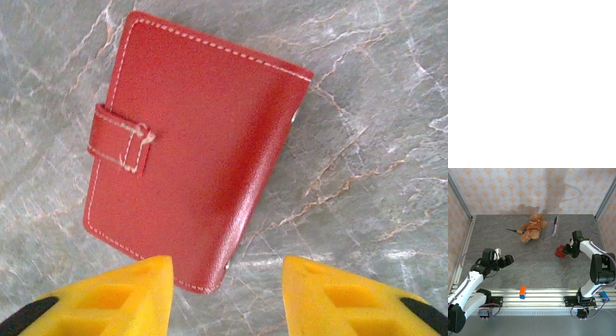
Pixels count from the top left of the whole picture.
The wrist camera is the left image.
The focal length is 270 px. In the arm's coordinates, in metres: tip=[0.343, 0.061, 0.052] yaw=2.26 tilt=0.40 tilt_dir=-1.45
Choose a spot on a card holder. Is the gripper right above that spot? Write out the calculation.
Card holder: at (190, 154)
Where the gripper would land: (247, 234)
Offset right in the picture ≈ -0.022 m
Offset up in the picture ≈ 0.034 m
Picture right, in the arm's axes = (cos(yaw), sin(yaw)) = (cos(2.26), sin(2.26)) = (-0.636, 0.772)
Picture up, in the arm's axes = (-sin(yaw), cos(yaw)) = (-0.772, -0.636)
Move = offset right × picture right + offset up × picture up = -0.022 × (-0.636, 0.772) + 0.034 × (-0.772, -0.636) = (-0.012, -0.039) m
New position = tip + move = (0.343, 0.061) + (-0.012, -0.039) = (0.331, 0.022) m
Length of the move = √((-0.012)² + (-0.039)²) = 0.041 m
Lined up (within 0.02 m)? 0.041 ≥ 0.02, so no
